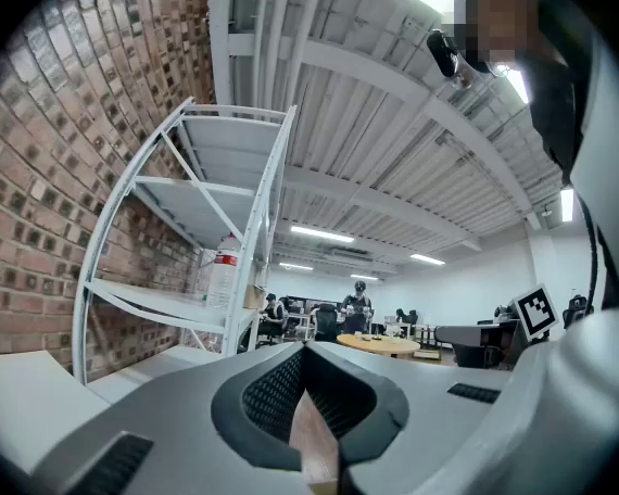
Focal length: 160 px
Checking the spot at <280, 220> against the spot at <216, 264>, the one with less depth is the spot at <216, 264>.
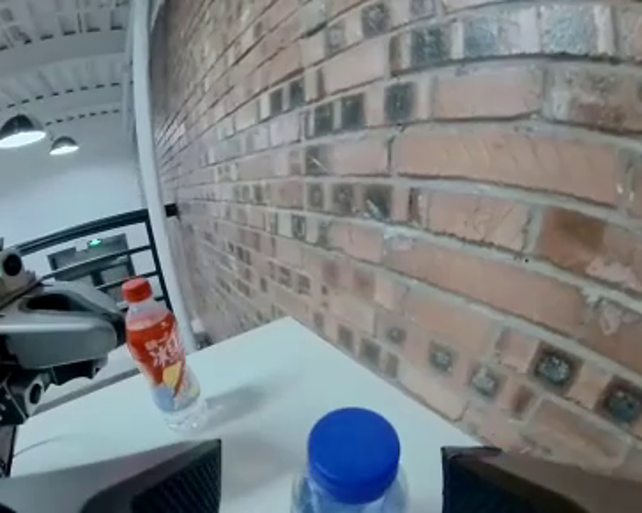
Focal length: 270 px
Checking the spot at <321, 105> against the spot at <388, 207>, the one with less depth is the spot at <388, 207>.
